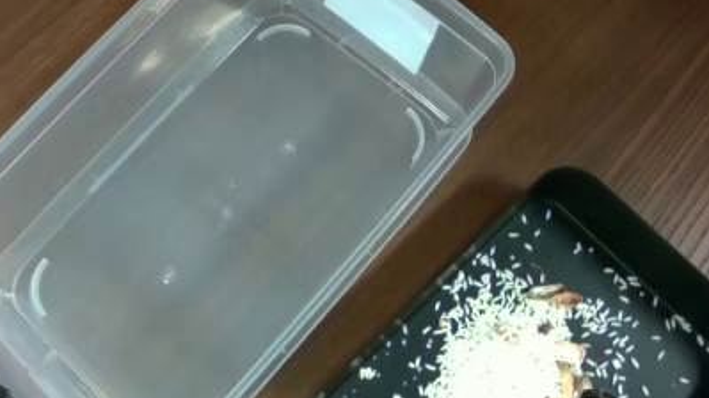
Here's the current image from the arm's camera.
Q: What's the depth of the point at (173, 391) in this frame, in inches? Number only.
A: 14
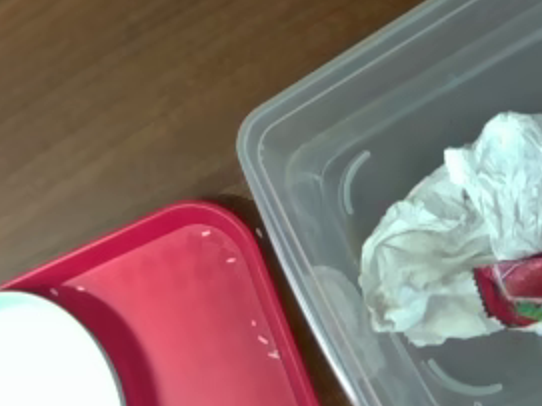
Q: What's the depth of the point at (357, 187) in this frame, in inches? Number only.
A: 15
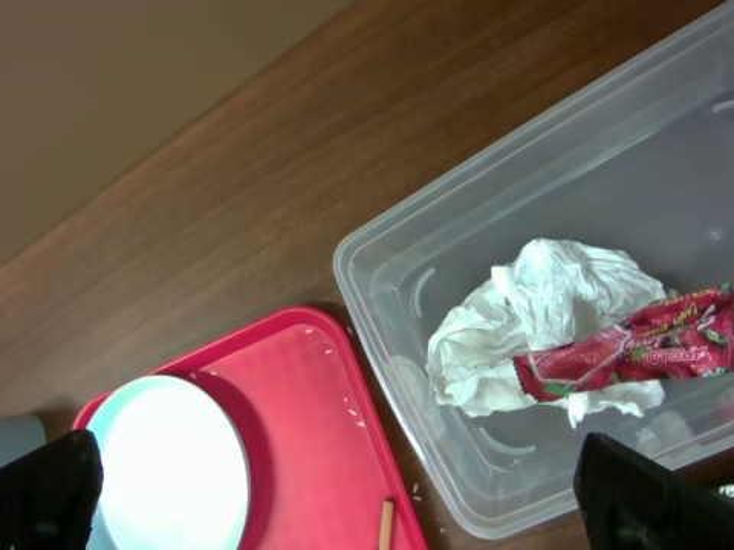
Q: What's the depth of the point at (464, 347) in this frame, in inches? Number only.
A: 14
